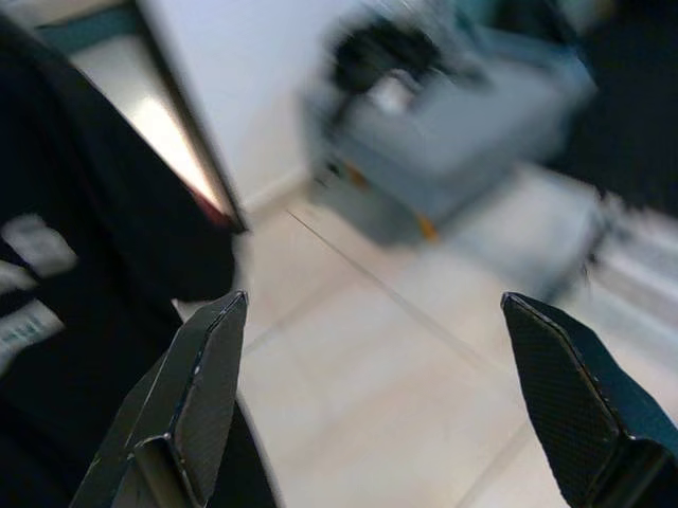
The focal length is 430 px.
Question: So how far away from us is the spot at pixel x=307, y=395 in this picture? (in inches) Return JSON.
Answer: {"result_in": 35.2}

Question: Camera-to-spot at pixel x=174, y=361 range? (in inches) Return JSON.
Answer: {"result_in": 3.1}

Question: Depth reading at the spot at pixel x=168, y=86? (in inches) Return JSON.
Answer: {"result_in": 36.6}

